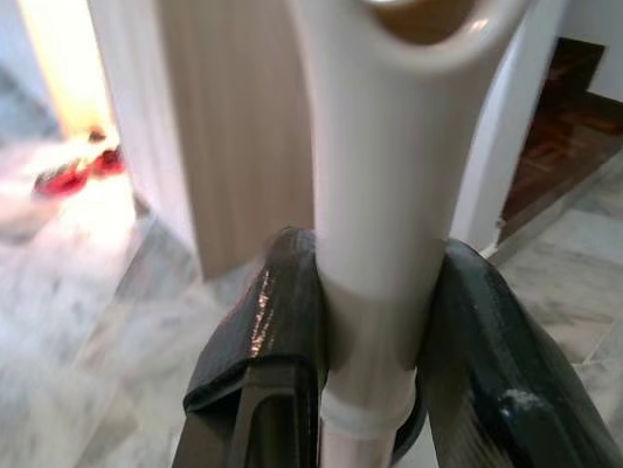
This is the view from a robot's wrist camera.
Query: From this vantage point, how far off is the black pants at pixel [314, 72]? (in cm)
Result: No black pants in this image
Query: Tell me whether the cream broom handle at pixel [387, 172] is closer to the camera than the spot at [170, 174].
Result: Yes
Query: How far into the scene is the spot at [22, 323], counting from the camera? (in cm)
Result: 114.2
